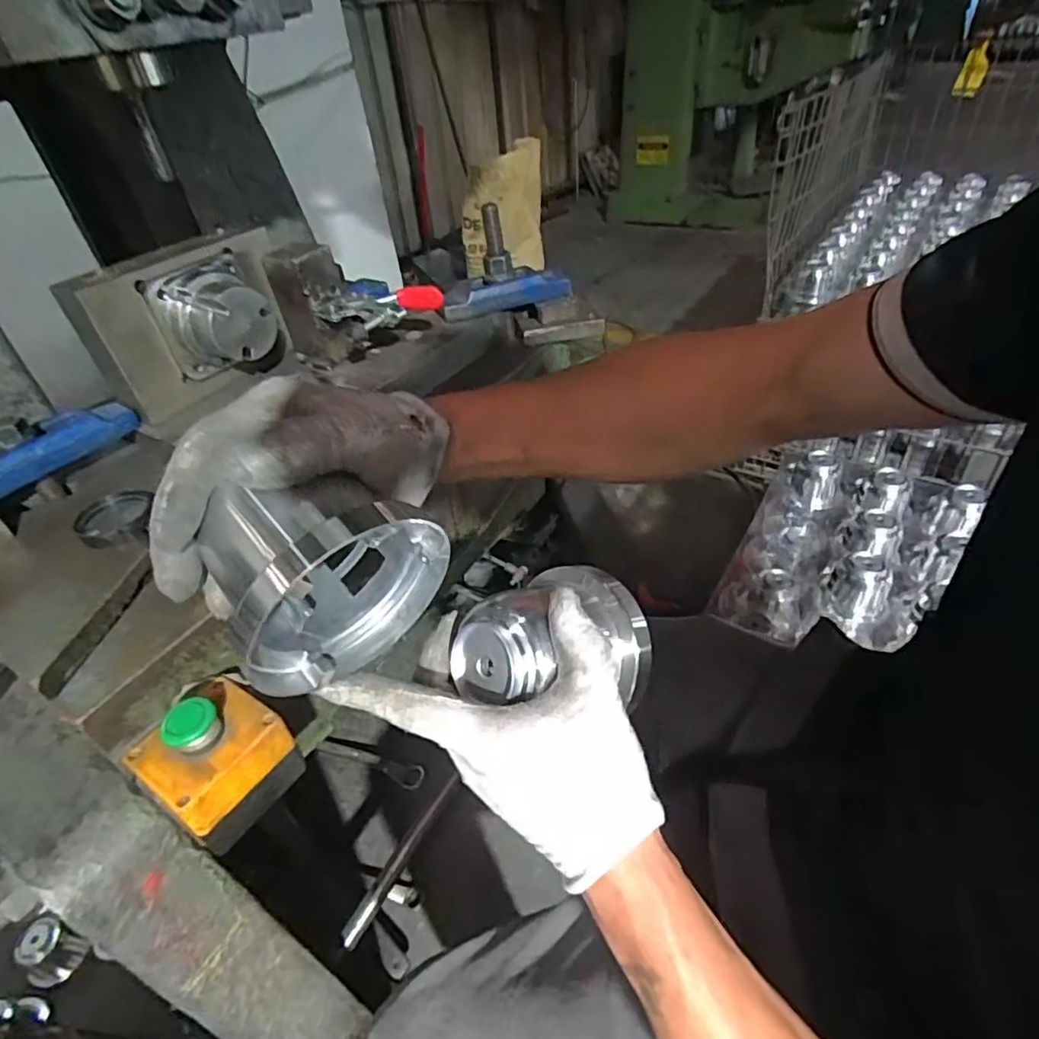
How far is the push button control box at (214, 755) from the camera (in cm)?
41.2
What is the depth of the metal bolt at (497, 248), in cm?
68.9
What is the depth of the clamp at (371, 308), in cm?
58.6
